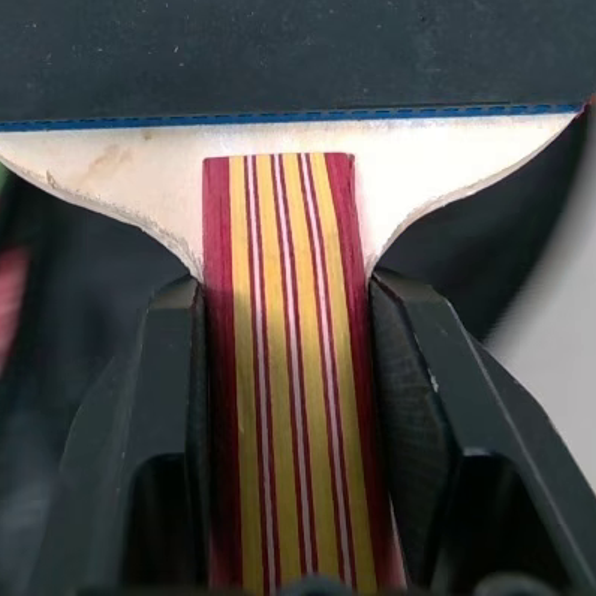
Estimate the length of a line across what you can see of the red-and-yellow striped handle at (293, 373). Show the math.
Real size ≈ 2.2 cm
Edges: (212, 378), (371, 369)
Apparent size = sqrt((371 - 212)^2 + (378 - 369)^2) = 159 px
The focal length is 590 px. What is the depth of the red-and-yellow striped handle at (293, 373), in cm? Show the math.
Depth = focal length * real size / apparent size = 590 * 2.2 / 159 = 8.2 cm
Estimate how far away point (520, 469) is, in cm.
5.8
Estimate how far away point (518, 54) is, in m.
0.104
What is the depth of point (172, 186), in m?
0.101
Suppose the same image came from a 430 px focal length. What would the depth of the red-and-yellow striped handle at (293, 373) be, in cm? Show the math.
Depth = focal length * real size / apparent size = 430 * 2.2 / 159 = 5.9 cm
